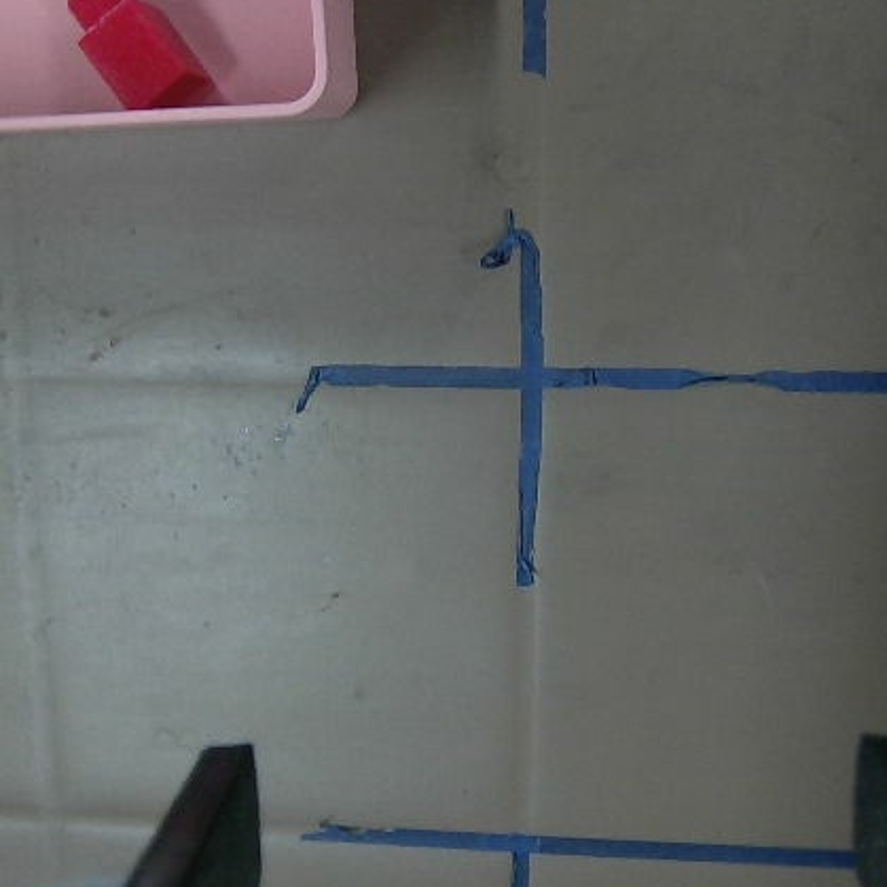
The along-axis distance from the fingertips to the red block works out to 269mm.
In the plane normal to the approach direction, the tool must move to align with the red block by 156mm to the left and 179mm up.
